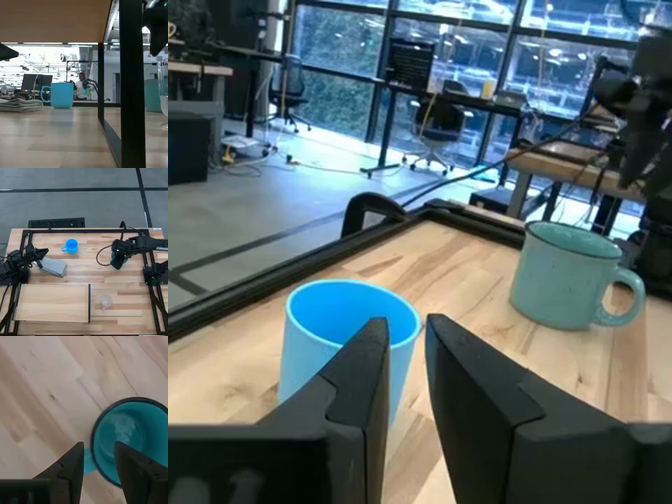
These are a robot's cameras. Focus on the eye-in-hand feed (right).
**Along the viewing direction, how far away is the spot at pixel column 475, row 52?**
Approximately 4.31 meters.

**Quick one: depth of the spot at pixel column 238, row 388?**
Approximately 0.32 meters.

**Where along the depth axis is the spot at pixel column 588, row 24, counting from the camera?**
Approximately 4.06 meters.

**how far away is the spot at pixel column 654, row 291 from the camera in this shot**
Approximately 0.71 meters.

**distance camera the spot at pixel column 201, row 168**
Approximately 3.29 meters.

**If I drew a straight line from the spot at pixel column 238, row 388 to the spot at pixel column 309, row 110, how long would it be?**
Approximately 5.05 meters.

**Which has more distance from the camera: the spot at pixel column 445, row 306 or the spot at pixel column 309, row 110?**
The spot at pixel column 309, row 110.

